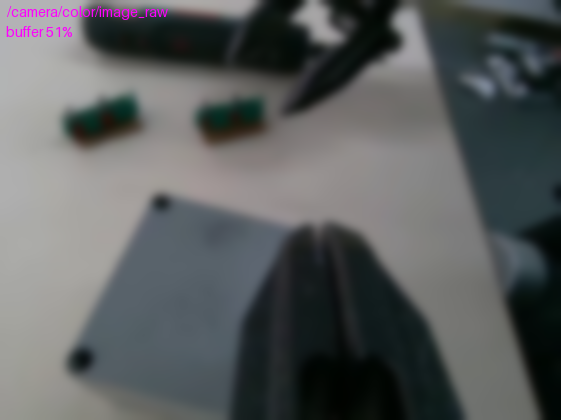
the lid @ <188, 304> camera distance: 137 millimetres
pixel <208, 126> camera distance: 261 millimetres
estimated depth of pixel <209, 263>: 146 millimetres
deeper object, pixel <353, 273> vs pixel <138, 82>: pixel <138, 82>
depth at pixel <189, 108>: 281 millimetres
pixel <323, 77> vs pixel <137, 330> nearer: pixel <137, 330>
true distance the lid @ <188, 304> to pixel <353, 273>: 84 millimetres
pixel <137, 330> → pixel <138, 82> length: 218 millimetres
